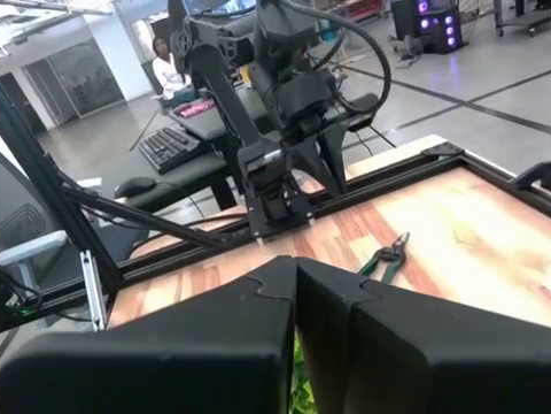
### Which sits closer to the camera, the spot at pixel (x=108, y=192) or the spot at pixel (x=13, y=66), in this frame?
A: the spot at pixel (x=108, y=192)
B: the spot at pixel (x=13, y=66)
A: the spot at pixel (x=108, y=192)

### which one is more distant the spot at pixel (x=529, y=262) or the spot at pixel (x=417, y=82)
A: the spot at pixel (x=529, y=262)
B: the spot at pixel (x=417, y=82)
B: the spot at pixel (x=417, y=82)

### is the spot at pixel (x=113, y=54) closer than 900 cm to the camera
A: No
B: Yes
B: Yes

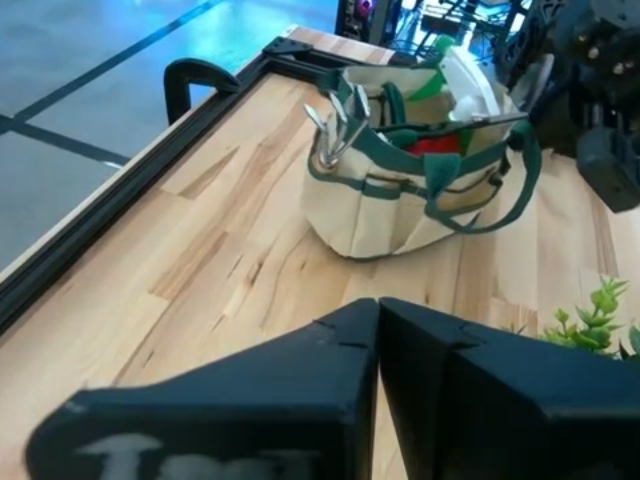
### Which sits closer to the camera, the spot at pixel (x=107, y=96) or the spot at pixel (x=471, y=196), in this frame?
A: the spot at pixel (x=107, y=96)
B: the spot at pixel (x=471, y=196)
B: the spot at pixel (x=471, y=196)

### which one is more distant the spot at pixel (x=324, y=291) or the spot at pixel (x=427, y=20)
A: the spot at pixel (x=427, y=20)
B: the spot at pixel (x=324, y=291)
A: the spot at pixel (x=427, y=20)

### is the spot at pixel (x=367, y=172) closer than 20 cm to the camera
A: Yes
B: No
B: No

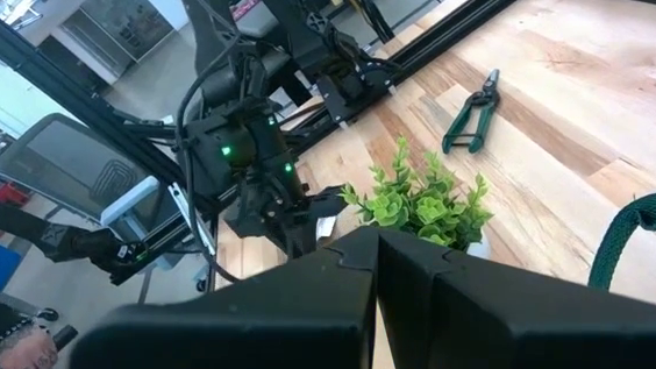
### Which sits closer to the camera, the spot at pixel (x=328, y=112) or the spot at pixel (x=228, y=178), in this frame?
A: the spot at pixel (x=228, y=178)
B: the spot at pixel (x=328, y=112)
A: the spot at pixel (x=228, y=178)

### which one is more distant the spot at pixel (x=70, y=229) or the spot at pixel (x=248, y=89)
A: the spot at pixel (x=70, y=229)
B: the spot at pixel (x=248, y=89)
A: the spot at pixel (x=70, y=229)

### is the spot at pixel (x=506, y=96) closer than 30 cm to the camera
A: No
B: Yes
A: No

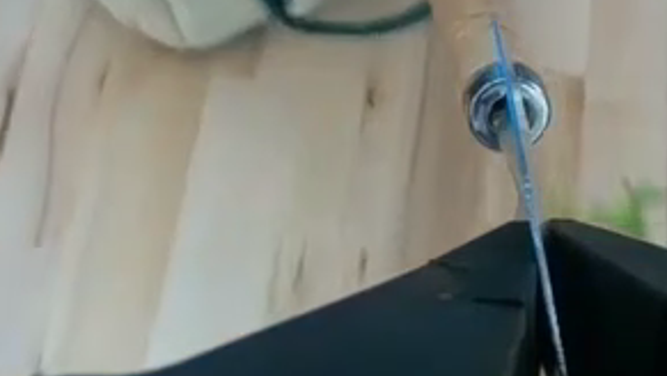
### Which sits closer to the camera, the spot at pixel (x=189, y=108) or the spot at pixel (x=542, y=299), in this frame?
A: the spot at pixel (x=542, y=299)
B: the spot at pixel (x=189, y=108)
A: the spot at pixel (x=542, y=299)

### which one is more distant the spot at pixel (x=585, y=260) or the spot at pixel (x=317, y=218)
A: the spot at pixel (x=585, y=260)
B: the spot at pixel (x=317, y=218)
B: the spot at pixel (x=317, y=218)

### is the spot at pixel (x=477, y=150) closer than 20 cm to the camera
A: No
B: Yes
A: No

